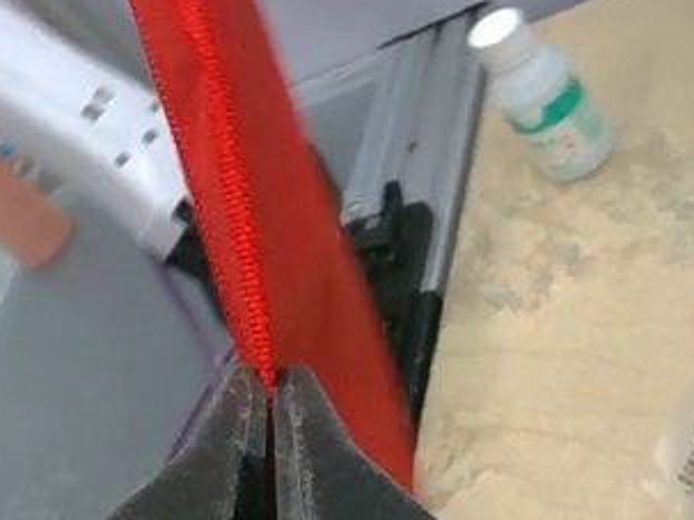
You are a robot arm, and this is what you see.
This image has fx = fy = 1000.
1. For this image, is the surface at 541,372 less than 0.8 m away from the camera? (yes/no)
yes
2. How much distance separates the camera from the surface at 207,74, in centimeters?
14.5 cm
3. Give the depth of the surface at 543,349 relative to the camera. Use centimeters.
50.9 cm
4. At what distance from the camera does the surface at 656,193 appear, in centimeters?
53.1 cm
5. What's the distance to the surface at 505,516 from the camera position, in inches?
18.1 in
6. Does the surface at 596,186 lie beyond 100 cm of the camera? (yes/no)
no
